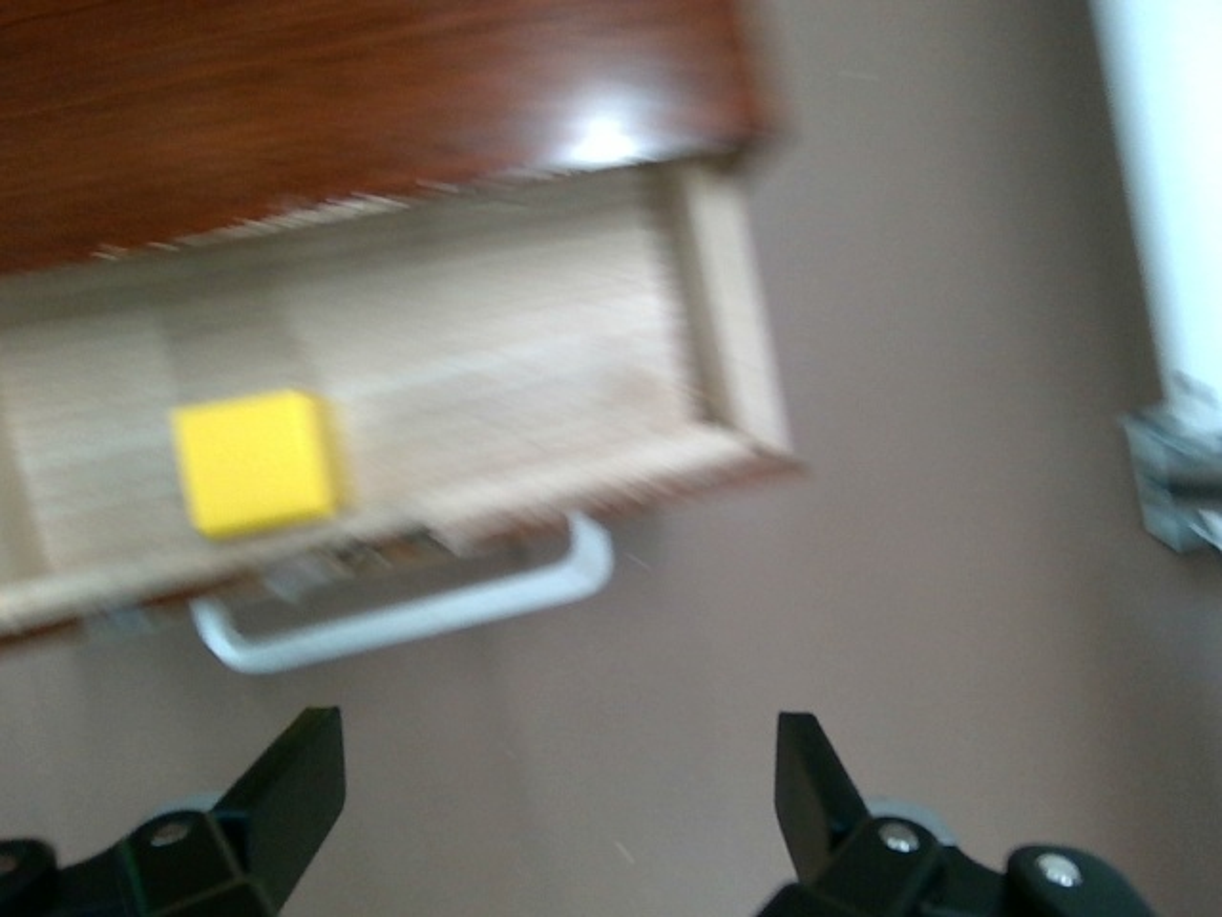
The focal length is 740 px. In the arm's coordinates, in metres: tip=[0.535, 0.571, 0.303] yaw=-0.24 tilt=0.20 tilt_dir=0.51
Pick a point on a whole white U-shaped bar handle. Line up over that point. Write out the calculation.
Whole white U-shaped bar handle: pixel (413, 616)
Going straight down, the gripper lands at: (525, 565)
Offset right in the picture ≈ -0.052 m
Offset up in the picture ≈ -0.001 m
Picture right, in the arm's axes = (cos(yaw), sin(yaw)) = (cos(-0.24), sin(-0.24)) = (0.971, -0.238)
Picture up, in the arm's axes = (-sin(yaw), cos(yaw)) = (0.238, 0.971)
Move = offset right × picture right + offset up × picture up = -0.052 × (0.971, -0.238) + (-0.001) × (0.238, 0.971) = (-0.051, 0.011) m
New position = tip + move = (0.535, 0.571) + (-0.051, 0.011) = (0.484, 0.582) m
Distance to move = √((-0.051)² + 0.011²) = 0.052 m
Lined up before the move (within 0.02 m)? 0.052 ≥ 0.02, so no
